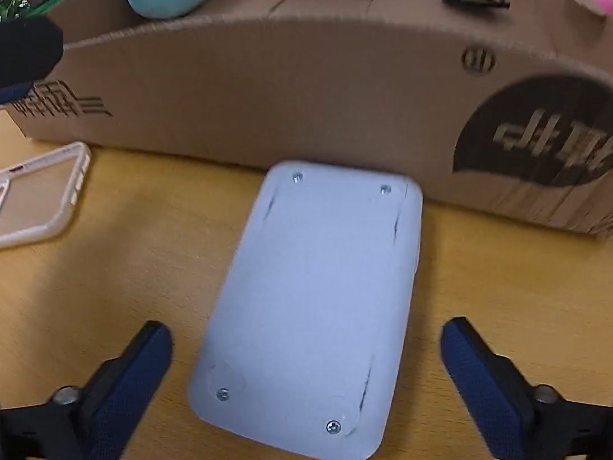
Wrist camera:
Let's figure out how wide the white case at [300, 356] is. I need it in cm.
6 cm

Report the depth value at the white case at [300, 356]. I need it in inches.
4 in

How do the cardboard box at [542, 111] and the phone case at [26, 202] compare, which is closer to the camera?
the cardboard box

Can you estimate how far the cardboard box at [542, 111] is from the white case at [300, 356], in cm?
11 cm

